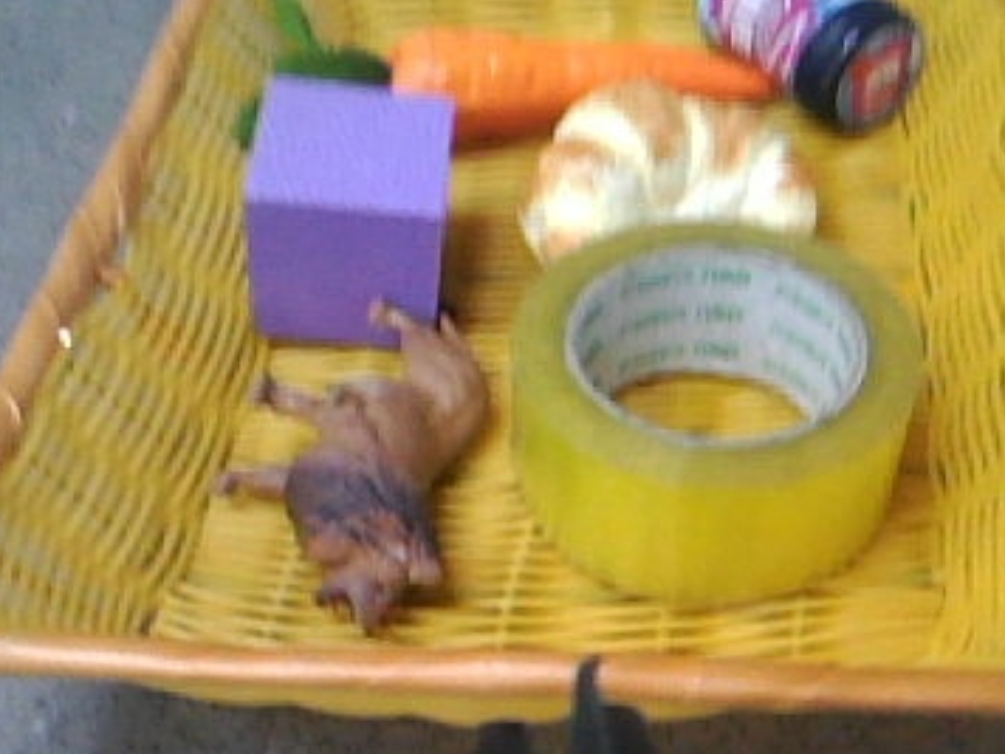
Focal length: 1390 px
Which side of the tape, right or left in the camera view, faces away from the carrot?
right
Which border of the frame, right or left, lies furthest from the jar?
left
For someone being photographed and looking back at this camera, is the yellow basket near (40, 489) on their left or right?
right
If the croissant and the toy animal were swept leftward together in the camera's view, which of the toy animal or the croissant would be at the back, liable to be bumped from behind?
the croissant
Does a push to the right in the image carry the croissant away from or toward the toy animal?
away from
